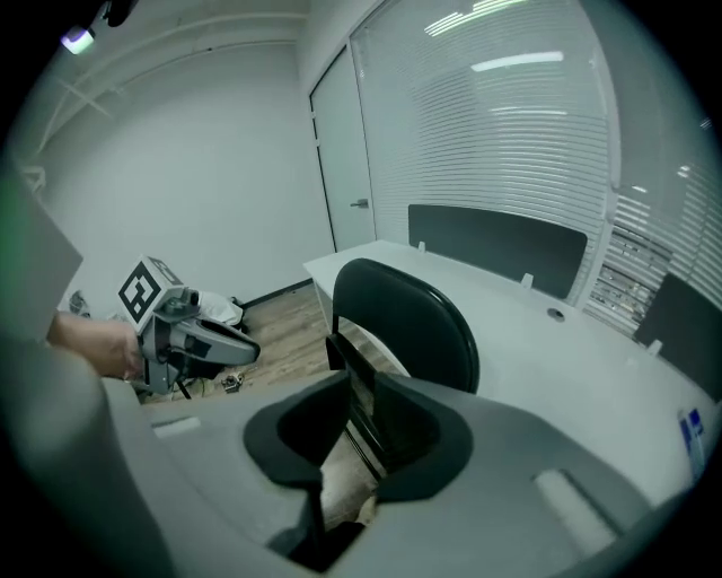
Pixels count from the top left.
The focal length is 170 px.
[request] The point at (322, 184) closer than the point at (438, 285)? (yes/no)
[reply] no
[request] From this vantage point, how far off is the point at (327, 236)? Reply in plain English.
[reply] Looking through the camera, the point at (327, 236) is about 2.10 metres away.
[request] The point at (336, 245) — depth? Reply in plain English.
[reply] The point at (336, 245) has a depth from the camera of 2.08 metres.
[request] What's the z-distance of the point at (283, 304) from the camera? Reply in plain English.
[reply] Measured from the camera, the point at (283, 304) is 2.00 metres away.
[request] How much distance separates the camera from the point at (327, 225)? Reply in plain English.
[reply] Relative to the camera, the point at (327, 225) sits at a depth of 2.02 metres.
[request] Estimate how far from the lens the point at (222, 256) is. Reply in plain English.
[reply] Relative to the camera, the point at (222, 256) sits at a depth of 1.62 metres.
